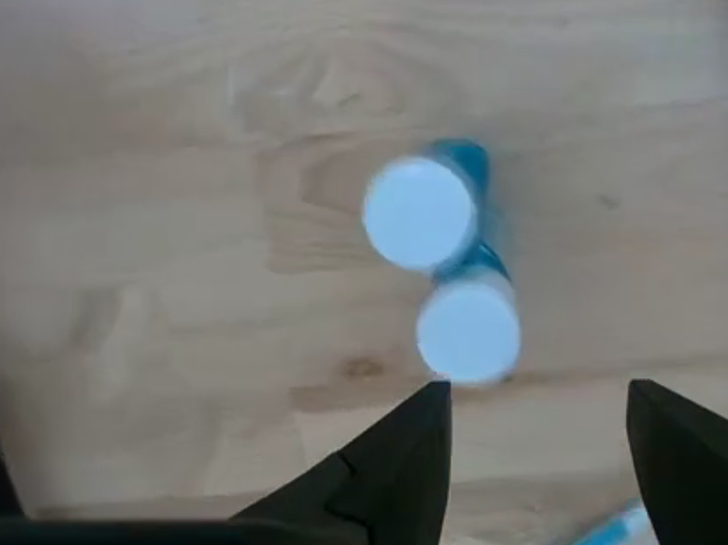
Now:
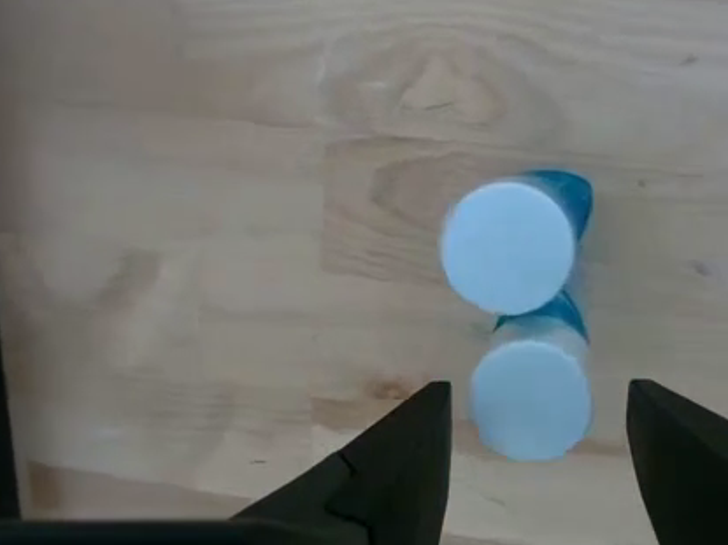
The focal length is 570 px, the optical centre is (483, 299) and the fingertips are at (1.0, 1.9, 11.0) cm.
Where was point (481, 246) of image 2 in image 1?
[398, 220]
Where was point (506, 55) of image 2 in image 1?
[395, 44]
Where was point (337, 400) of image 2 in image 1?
[313, 386]
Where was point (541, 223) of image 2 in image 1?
[441, 186]
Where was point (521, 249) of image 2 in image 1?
[431, 210]
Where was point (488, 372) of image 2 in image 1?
[428, 324]
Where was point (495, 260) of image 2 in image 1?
[412, 223]
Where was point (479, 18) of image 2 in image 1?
[363, 15]
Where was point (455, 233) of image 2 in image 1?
[375, 209]
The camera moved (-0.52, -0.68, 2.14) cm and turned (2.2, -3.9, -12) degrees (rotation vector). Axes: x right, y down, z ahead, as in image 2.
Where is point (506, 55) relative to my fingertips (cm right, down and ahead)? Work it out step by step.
Same point in image 1: (395, 44)
Lens distortion: small
Corrected for the turn = (395, 44) rotated by (-2.2, 3.9, 12) degrees = (487, 63)
Parallax in x = 487 - 506 = -19 px
Pixels from centre = 487 - 483 = 4 px
Depth = (focal length * move right - pixels from centre * move ahead) / parallax = (570 * (-0.52) - 4 * 2.14) / (-19) = (-296.4 - 8.56) / (-19) = -304.96 / (-19) = 16.1 cm
Right of the camera = (x - centre x) * depth / focal length = (506 - 483) * 16.1 / 570 = 0.6 cm
Down from the camera = (y - centre y) * depth / focal length = (55 - 299) * 16.1 / 570 = -6.9 cm
Offset = (right, down, depth) - fingertips = (0.6, -6.9, 16.1) - (1.0, 1.9, 11.0) = (-0.4, -8.8, 5.1) cm
Between the fingers? no
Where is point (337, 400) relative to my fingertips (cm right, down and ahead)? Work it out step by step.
Same point in image 1: (313, 386)
Lens distortion: small
Corrected for the turn = (313, 386) rotated by (-2.2, 3.9, 12) degrees = (337, 374)
Parallax in y = 374 - 400 = -26 px
Pixels from centre = 374 - 299 = 75 px
Depth = (focal length * move down - pixels from centre * move ahead) / parallax = (570 * (-0.68) - 75 * 2.14) / (-26) = (-387.6 - 160.5) / (-26) = -548.1 / (-26) = 21.1 cm
Right of the camera = (x - centre x) * depth / focal length = (337 - 483) * 21.1 / 570 = -5.4 cm
Down from the camera = (y - centre y) * depth / focal length = (400 - 299) * 21.1 / 570 = 3.7 cm
Offset = (right, down, depth) - fingertips = (-5.4, 3.7, 21.1) - (1.0, 1.9, 11.0) = (-6.4, 1.8, 10.1) cm
Between the fingers? no
